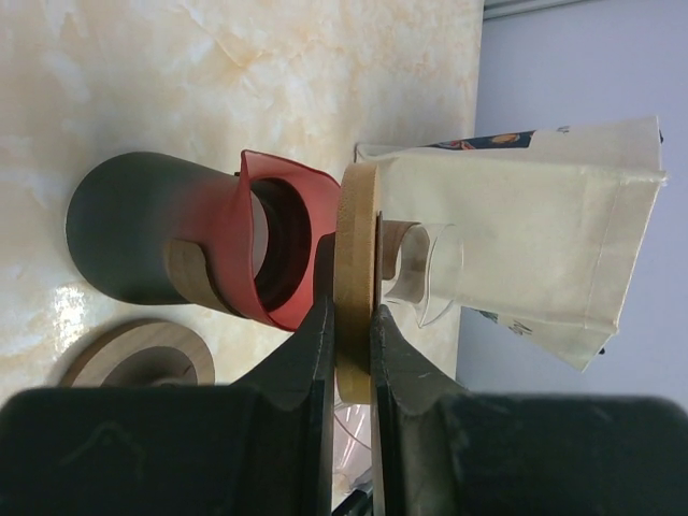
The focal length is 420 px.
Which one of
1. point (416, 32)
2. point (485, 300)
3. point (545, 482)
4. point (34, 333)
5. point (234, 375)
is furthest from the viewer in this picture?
point (416, 32)

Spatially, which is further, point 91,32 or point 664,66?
point 664,66

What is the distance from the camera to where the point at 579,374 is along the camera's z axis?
2.428 feet

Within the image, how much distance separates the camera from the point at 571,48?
0.698 metres

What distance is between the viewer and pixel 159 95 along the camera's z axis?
10.01 inches

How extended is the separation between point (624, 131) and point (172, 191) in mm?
390

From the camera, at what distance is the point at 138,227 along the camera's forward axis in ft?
0.642

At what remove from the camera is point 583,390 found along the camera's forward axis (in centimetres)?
74.0

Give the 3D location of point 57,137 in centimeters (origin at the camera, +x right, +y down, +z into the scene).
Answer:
(-14.9, -6.2, 21.1)

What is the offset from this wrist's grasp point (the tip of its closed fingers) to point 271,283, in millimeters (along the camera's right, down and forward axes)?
(-43, -6, 75)

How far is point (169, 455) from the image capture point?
0.031 meters

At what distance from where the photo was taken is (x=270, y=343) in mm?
362

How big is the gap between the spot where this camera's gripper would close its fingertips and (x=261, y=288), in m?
0.087

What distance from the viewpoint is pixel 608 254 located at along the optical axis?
35.3 cm

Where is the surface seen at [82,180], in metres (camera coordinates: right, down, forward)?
(-0.143, -0.042, 0.223)

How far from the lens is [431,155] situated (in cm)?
40.3

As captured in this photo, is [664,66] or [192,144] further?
[664,66]

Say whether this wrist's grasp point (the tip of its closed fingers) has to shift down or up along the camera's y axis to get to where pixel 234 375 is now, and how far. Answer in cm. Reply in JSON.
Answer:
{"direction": "down", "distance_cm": 7.4}

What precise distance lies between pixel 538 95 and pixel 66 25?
2.386ft

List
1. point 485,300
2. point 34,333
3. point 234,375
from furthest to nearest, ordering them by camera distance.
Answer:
point 485,300
point 234,375
point 34,333

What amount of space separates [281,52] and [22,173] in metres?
0.209

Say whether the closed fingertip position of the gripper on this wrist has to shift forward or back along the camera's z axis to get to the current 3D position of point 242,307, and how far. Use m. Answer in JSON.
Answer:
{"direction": "forward", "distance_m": 0.025}

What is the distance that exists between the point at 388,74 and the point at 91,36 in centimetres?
32.6

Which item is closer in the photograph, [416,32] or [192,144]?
[192,144]

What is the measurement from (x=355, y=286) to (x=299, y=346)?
3.6 centimetres

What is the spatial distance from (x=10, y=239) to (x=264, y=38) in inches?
8.70

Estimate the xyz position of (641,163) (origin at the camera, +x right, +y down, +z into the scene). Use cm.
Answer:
(23.3, -7.6, 33.1)
